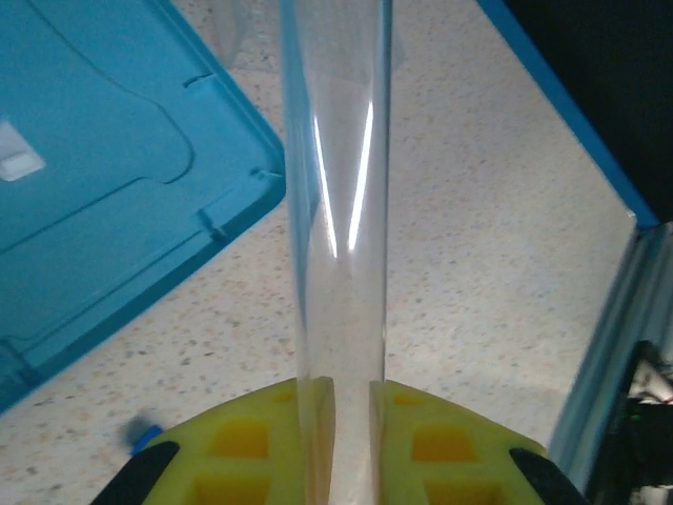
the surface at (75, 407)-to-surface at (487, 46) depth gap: 268 millimetres
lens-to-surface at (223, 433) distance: 69 millimetres
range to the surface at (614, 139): 520 millimetres
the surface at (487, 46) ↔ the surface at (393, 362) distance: 372 millimetres
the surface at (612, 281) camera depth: 425 millimetres
